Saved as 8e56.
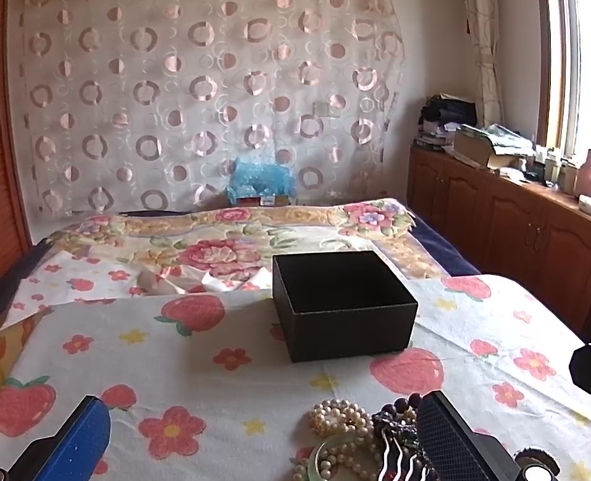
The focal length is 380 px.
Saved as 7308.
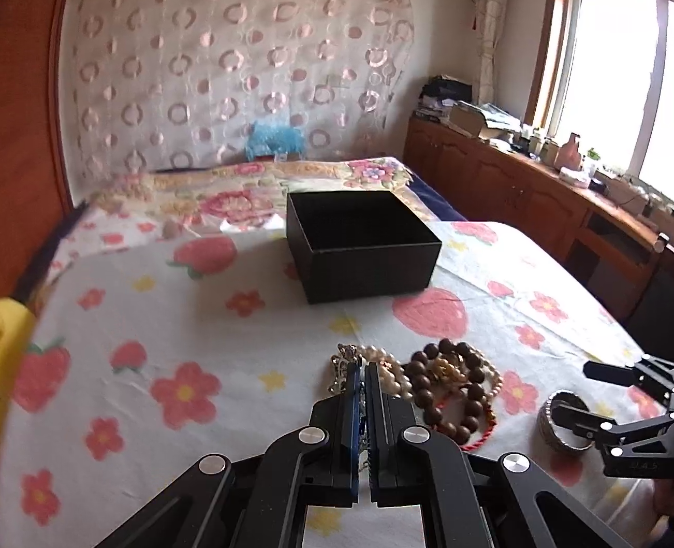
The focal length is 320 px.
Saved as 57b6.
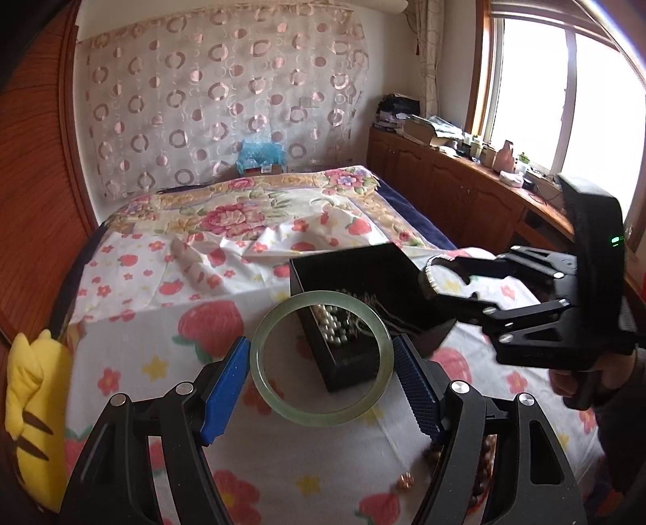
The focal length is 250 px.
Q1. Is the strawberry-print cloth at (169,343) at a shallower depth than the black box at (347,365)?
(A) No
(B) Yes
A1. A

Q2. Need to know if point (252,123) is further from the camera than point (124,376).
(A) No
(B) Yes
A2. B

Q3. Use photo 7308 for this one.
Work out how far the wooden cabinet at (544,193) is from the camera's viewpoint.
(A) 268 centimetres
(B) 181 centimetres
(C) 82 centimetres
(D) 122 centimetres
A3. D

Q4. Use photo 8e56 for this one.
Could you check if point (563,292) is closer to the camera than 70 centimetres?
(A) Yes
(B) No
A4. B

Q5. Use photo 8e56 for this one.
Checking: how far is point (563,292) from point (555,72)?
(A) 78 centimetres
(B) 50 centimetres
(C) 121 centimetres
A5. C

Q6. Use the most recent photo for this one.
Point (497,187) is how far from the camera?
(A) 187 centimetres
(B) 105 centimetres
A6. B

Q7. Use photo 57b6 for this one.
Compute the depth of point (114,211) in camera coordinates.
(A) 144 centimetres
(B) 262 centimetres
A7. A

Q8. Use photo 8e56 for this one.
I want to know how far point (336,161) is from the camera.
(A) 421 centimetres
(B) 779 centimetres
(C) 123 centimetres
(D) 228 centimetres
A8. D

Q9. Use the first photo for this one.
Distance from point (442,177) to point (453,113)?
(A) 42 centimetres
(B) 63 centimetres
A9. A

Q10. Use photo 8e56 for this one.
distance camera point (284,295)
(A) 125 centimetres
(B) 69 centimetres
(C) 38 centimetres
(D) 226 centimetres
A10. C

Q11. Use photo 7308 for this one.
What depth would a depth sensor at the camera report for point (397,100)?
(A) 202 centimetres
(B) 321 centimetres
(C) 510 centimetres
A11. A

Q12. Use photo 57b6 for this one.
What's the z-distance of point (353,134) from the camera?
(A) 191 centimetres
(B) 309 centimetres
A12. A

